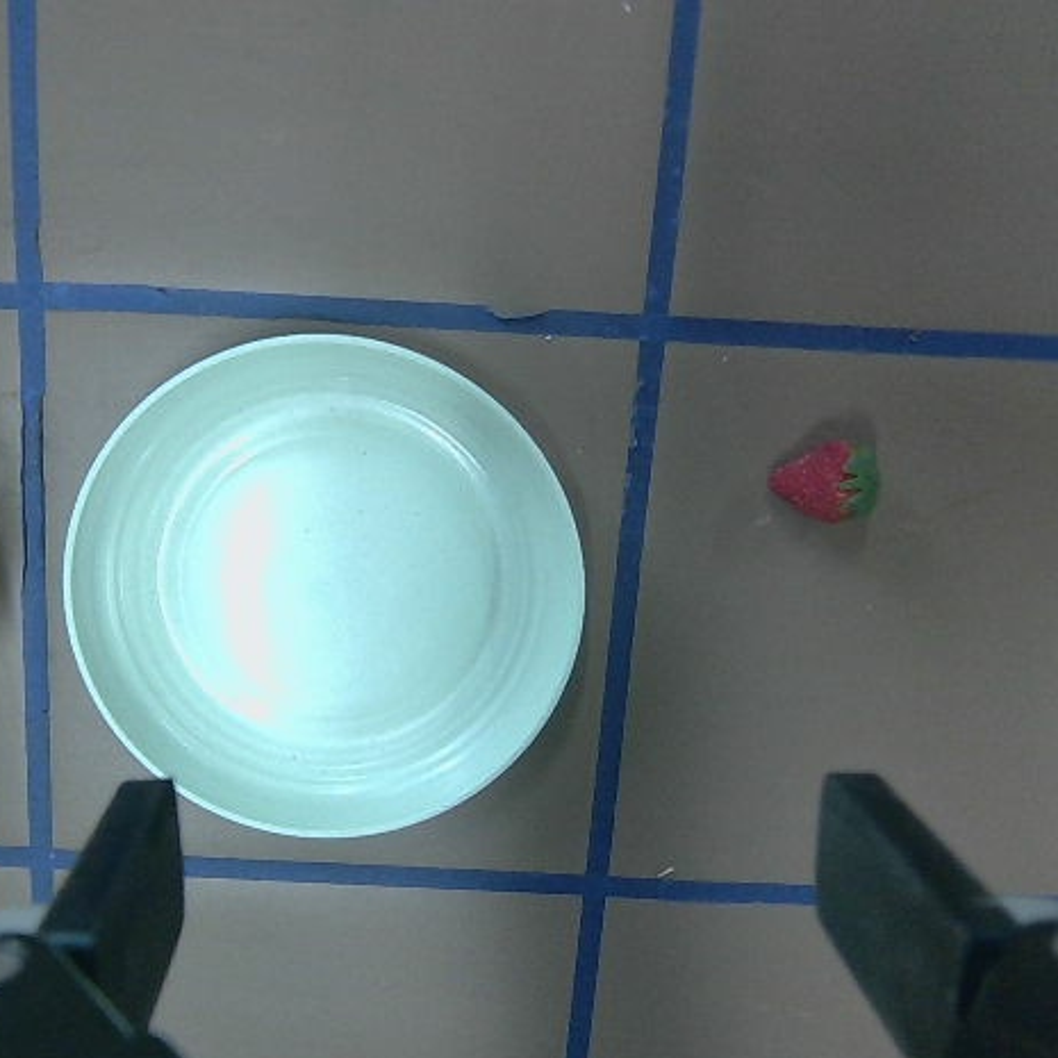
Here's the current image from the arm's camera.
Estimate how far from the lens the round pale mint-green plate is. (Unit: cm) -> 42.2 cm
Looking at the round pale mint-green plate, how wide is it? (Unit: cm) -> 19.8 cm
